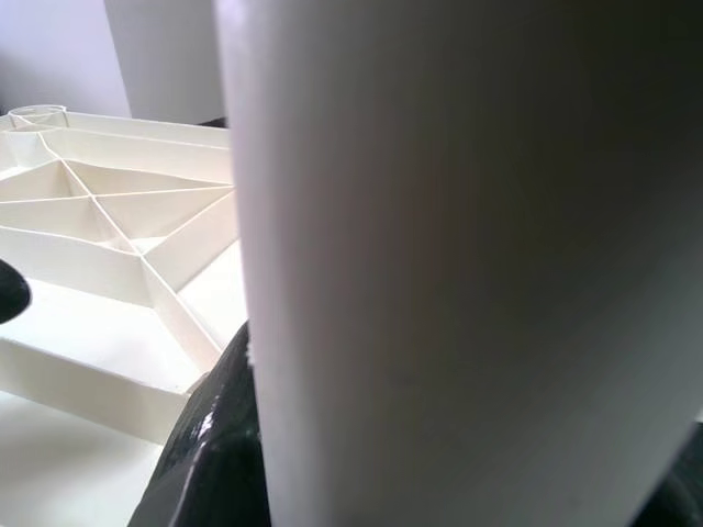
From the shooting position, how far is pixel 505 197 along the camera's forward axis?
0.061 m

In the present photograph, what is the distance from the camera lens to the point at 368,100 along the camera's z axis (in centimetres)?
6.1

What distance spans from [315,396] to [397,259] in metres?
0.029

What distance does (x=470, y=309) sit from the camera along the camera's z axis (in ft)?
0.215

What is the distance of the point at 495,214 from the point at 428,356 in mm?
24

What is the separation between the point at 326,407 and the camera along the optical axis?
0.076 meters

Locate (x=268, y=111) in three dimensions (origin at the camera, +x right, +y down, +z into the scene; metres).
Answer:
(-0.013, -0.022, 0.068)

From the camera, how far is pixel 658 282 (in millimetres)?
68

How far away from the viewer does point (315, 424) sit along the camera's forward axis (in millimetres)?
76

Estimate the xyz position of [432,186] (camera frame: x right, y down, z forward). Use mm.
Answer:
(11, -10, 61)

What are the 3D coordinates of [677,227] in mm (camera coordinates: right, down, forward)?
(48, -4, 65)

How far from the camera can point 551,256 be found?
63 millimetres

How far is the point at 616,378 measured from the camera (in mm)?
73

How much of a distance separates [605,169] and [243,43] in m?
0.055

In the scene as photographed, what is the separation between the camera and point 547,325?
6.7 cm

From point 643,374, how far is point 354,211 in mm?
55

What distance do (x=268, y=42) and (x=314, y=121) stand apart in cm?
1.3

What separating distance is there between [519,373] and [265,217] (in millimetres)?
48
